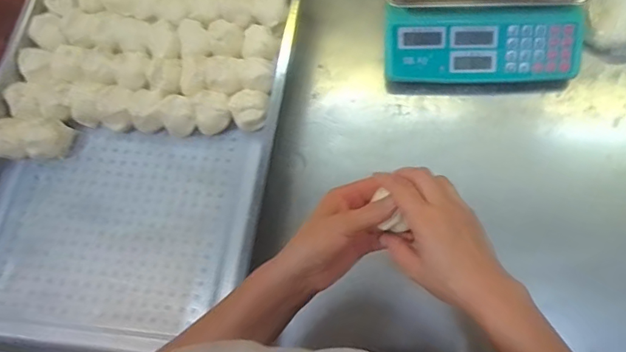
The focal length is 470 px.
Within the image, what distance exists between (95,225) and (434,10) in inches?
20.11

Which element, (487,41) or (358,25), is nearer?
(487,41)

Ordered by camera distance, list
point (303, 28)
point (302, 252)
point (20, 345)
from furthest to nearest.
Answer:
point (303, 28)
point (20, 345)
point (302, 252)

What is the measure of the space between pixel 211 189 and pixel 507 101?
418 mm

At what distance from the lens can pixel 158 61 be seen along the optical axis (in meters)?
0.646

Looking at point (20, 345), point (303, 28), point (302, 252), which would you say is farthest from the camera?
point (303, 28)

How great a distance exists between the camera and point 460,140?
62.8 cm

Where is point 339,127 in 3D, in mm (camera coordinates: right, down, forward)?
(40, -70, 655)

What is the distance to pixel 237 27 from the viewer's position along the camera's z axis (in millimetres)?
645

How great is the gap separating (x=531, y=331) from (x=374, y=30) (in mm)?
493

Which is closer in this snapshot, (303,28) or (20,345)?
(20,345)

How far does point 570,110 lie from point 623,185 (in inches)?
4.91

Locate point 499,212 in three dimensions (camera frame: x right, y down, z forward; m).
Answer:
(0.269, 0.052, 0.641)

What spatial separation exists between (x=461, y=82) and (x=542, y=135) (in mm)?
137

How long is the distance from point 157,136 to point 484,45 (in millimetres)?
454

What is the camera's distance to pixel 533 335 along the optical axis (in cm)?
35.2

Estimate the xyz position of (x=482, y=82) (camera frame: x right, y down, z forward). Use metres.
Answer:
(0.240, -0.131, 0.620)

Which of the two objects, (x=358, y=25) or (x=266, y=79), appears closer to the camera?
(x=266, y=79)

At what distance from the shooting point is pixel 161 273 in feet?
1.996

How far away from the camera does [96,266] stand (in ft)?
2.042

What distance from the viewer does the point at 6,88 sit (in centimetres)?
65.9

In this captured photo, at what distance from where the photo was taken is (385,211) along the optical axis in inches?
16.48

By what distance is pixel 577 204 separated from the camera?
60.7 centimetres
